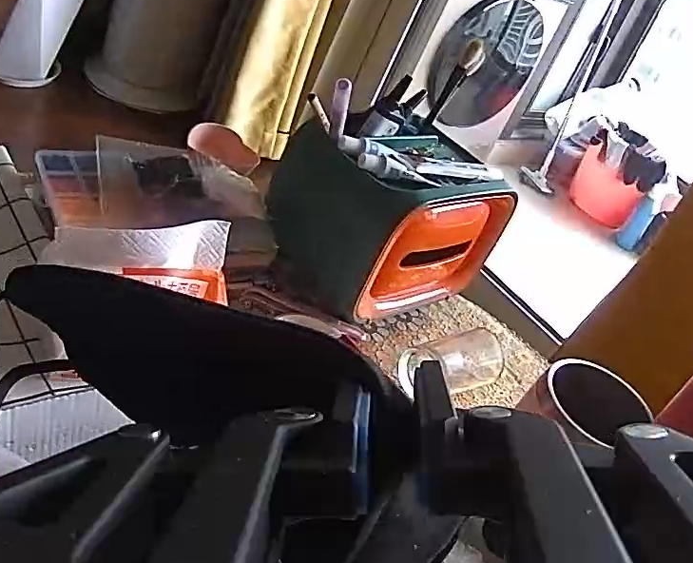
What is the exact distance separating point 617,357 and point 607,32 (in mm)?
1998

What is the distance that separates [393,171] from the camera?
0.560m

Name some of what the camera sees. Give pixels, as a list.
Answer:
- glass (458,359)
- black soft cloth pouch (188,346)

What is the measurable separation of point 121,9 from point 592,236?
5.988ft

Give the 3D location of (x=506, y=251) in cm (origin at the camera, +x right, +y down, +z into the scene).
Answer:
(49.4, -9.0, 217.6)

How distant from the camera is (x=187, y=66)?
177.2 cm

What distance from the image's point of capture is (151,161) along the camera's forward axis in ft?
1.944

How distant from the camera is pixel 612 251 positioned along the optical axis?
8.299 feet

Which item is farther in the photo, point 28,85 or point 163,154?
point 28,85

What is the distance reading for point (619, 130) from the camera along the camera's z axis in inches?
103.85

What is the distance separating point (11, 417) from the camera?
11.74 inches

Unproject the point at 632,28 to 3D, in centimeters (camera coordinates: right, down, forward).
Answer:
(119.4, -104.4, 267.3)

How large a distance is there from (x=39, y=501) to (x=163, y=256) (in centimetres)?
38.0

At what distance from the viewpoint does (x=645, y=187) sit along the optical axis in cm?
250.2

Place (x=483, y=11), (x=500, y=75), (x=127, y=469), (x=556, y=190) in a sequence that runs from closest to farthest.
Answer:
(x=127, y=469) → (x=483, y=11) → (x=500, y=75) → (x=556, y=190)

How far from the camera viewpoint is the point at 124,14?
1699 millimetres

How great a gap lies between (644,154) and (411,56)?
1.162 metres

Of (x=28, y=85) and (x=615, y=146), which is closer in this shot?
(x=28, y=85)
